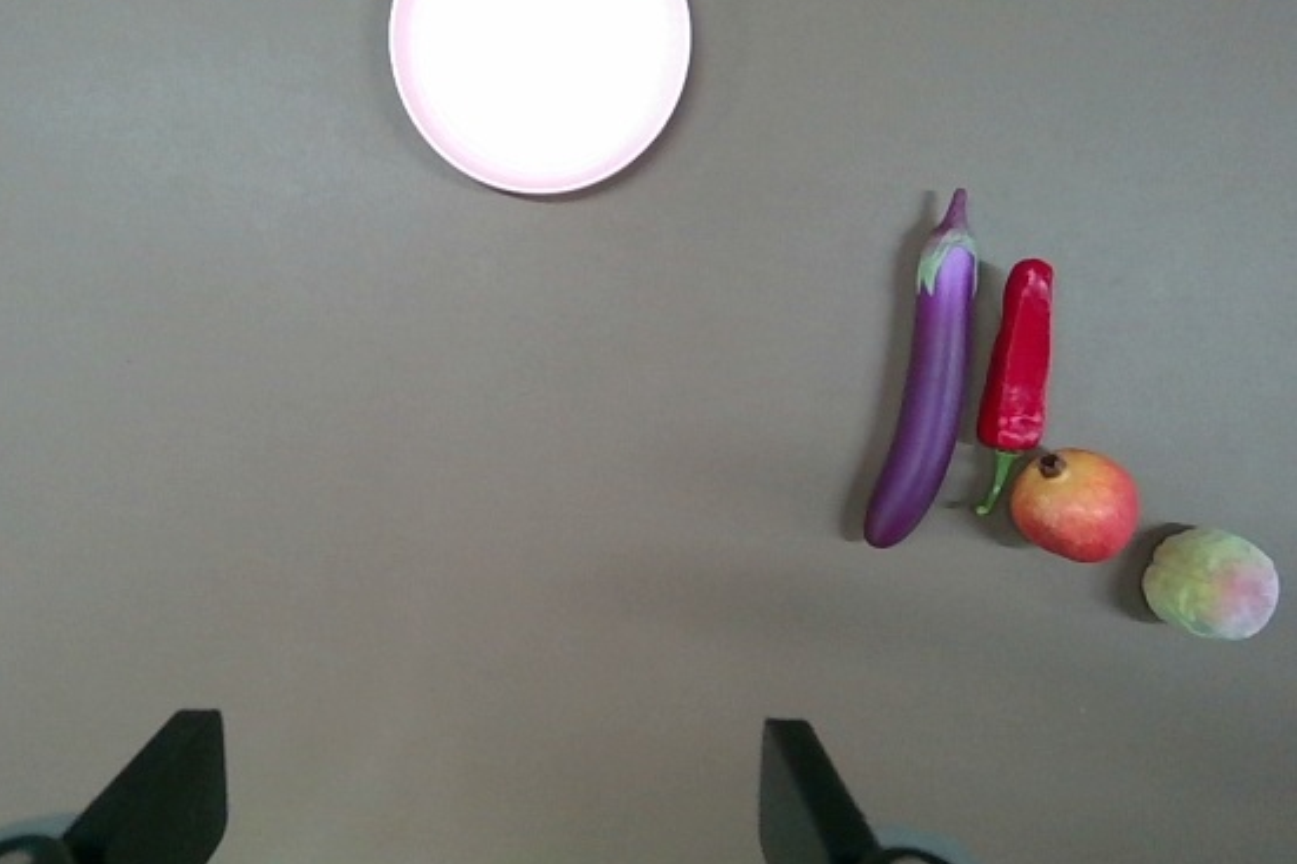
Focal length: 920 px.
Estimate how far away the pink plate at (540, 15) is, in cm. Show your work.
True span ≈ 19.8 cm
Edges: (389, 36), (688, 36)
Apparent span = 688 - 389 = 299 px
Distance = focal length · true span / apparent span = 920 · 19.8 / 299 = 60.9 cm
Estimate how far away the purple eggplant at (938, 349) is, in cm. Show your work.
True span ≈ 22.6 cm
Edges: (898, 541), (967, 217)
Apparent span = √((967 - 898)² + (541 - 217)²) = 331 px
Distance = focal length · true span / apparent span = 920 · 22.6 / 331 = 62.8 cm
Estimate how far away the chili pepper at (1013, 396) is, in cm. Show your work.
True span ≈ 15.7 cm
Edges: (1006, 481), (1025, 260)
Apparent span = √((1025 - 1006)² + (481 - 260)²) = 222 px
Distance = focal length · true span / apparent span = 920 · 15.7 / 222 = 65.1 cm
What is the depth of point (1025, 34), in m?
0.62
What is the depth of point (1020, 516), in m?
0.63
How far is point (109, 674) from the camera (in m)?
0.69
